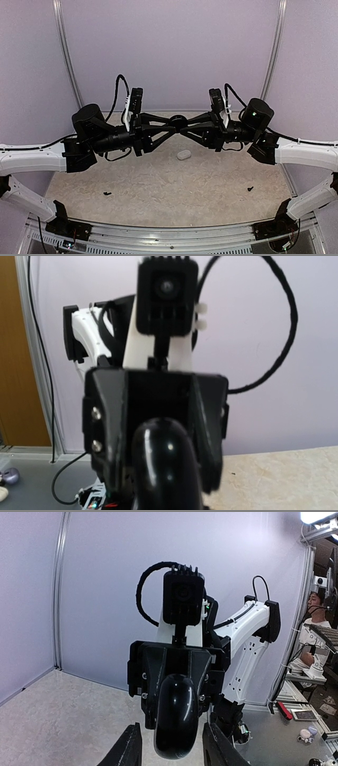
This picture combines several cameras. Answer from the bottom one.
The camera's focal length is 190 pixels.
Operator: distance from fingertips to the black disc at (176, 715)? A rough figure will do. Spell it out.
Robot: Twenty millimetres.
